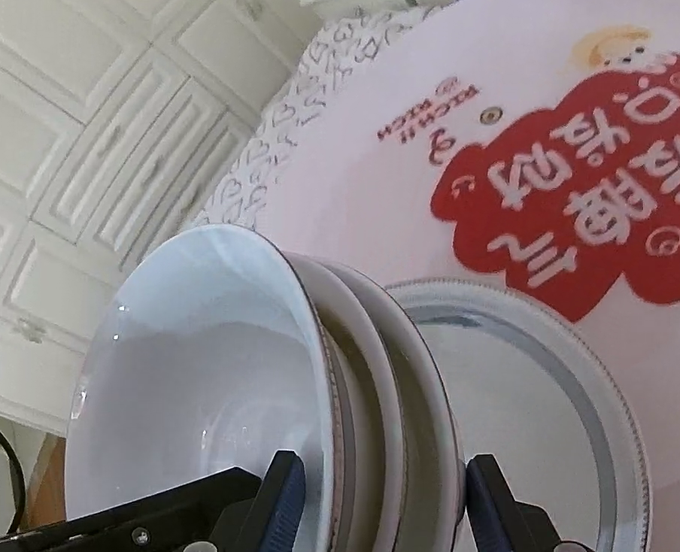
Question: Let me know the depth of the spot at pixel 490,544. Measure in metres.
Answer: Approximately 0.078 m.

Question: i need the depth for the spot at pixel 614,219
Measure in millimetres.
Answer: It's 196 mm away.

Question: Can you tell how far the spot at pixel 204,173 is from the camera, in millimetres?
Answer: Depth: 1648 mm.

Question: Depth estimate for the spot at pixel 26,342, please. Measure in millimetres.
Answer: Around 1392 mm.

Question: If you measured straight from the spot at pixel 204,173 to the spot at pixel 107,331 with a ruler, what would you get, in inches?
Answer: Looks like 63.0 in.

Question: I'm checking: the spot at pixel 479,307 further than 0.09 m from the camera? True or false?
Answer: true

